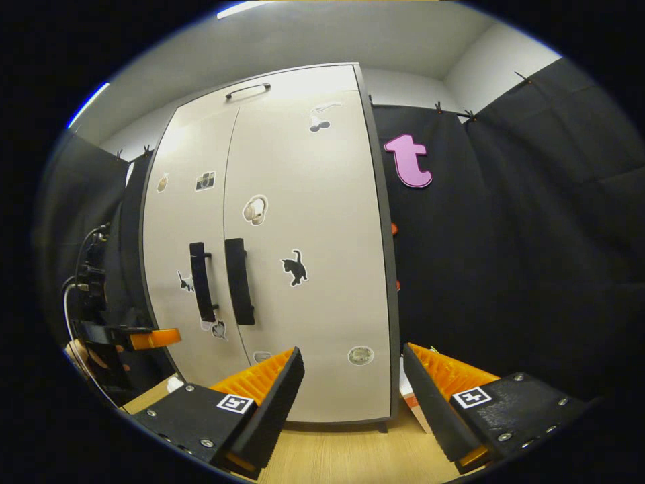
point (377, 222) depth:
32 cm
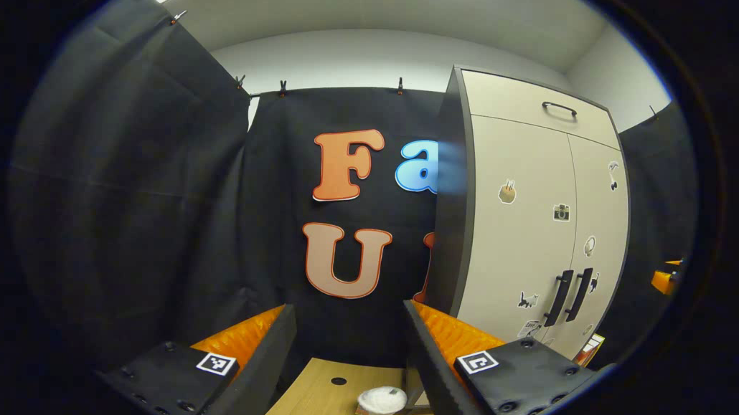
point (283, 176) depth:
93 cm
